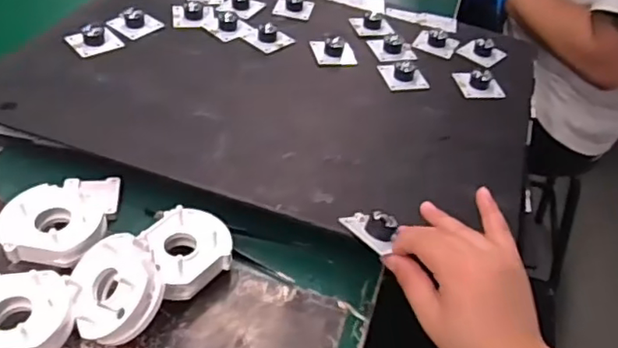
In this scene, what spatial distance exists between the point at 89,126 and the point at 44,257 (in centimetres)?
13.7

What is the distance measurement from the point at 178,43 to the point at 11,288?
0.318 m

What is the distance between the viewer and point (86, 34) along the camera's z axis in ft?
1.964

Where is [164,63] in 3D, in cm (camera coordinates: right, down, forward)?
(-14.2, -10.8, 59.1)

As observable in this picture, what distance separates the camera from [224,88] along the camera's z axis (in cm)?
56.8

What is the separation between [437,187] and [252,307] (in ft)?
0.568

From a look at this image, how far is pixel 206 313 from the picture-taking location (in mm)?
429

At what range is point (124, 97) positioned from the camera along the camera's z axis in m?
0.549

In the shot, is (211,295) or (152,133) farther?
(152,133)

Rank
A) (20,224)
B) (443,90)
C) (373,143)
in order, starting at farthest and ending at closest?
(443,90), (373,143), (20,224)

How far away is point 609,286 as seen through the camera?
1353mm

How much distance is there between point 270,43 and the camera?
2.114 ft

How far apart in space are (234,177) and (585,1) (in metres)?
0.610

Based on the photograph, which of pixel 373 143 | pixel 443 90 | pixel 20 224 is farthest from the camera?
pixel 443 90

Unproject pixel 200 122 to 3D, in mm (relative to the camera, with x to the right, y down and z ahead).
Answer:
(-96, -46, 534)

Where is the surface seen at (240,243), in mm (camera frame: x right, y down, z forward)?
(-55, 56, 481)

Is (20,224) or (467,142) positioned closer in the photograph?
(20,224)

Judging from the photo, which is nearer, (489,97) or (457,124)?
(457,124)

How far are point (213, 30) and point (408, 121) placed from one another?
241mm

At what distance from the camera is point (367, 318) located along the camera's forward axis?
43.8 cm

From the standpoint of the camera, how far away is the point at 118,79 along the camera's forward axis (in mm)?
564

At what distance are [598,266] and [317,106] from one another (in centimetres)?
105.9

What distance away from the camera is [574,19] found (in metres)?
0.844
